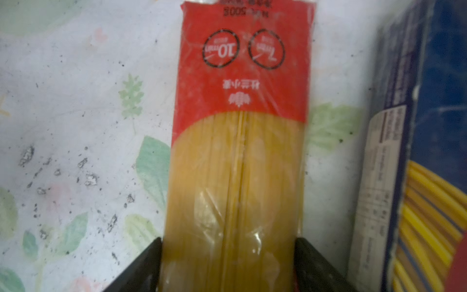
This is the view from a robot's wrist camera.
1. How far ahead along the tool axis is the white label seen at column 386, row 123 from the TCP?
1.6 cm
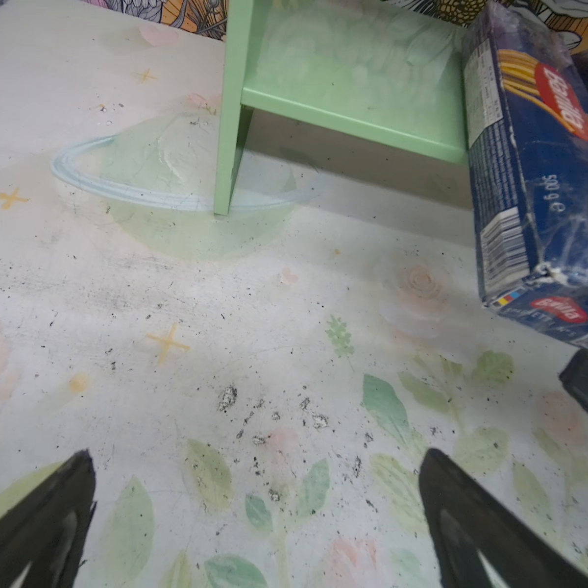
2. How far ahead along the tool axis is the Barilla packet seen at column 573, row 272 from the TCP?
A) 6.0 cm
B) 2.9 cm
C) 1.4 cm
A
